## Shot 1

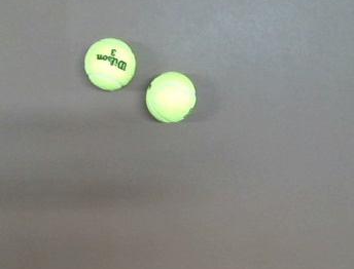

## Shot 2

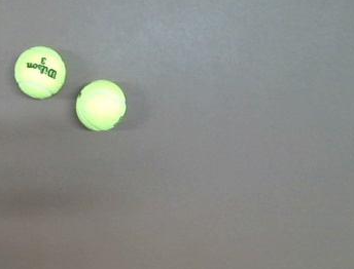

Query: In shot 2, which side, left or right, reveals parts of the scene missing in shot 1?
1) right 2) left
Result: 1
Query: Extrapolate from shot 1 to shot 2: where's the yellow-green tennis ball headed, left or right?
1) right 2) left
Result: 2
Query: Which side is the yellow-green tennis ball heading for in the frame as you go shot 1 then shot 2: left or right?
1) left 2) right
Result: 1
